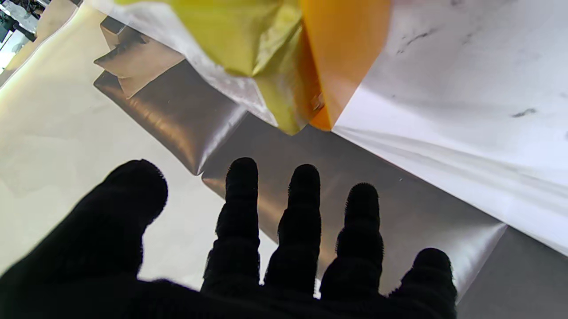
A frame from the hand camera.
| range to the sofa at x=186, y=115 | 18.0 inches |
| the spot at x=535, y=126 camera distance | 5.3 inches |
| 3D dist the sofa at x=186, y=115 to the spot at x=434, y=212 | 16.9 inches |
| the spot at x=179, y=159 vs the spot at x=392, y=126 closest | the spot at x=392, y=126 |
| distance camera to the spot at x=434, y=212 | 12.1 inches |
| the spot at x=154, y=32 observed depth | 19.5 inches |
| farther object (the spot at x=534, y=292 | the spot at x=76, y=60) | the spot at x=76, y=60 |
